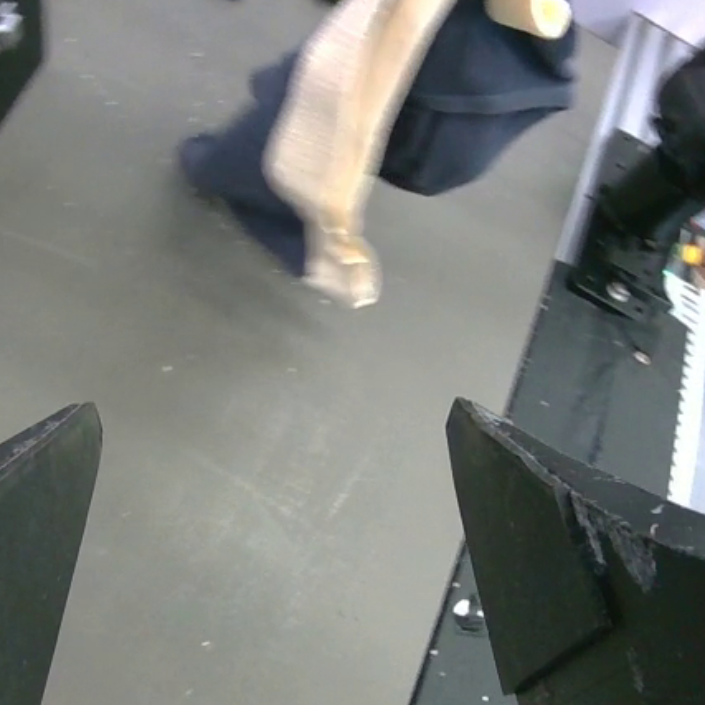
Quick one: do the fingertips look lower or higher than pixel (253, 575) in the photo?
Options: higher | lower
higher
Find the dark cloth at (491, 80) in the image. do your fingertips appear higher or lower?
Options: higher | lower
lower
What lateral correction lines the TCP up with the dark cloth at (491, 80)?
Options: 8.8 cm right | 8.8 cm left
8.8 cm right
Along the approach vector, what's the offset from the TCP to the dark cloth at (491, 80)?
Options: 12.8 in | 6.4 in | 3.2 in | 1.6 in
6.4 in
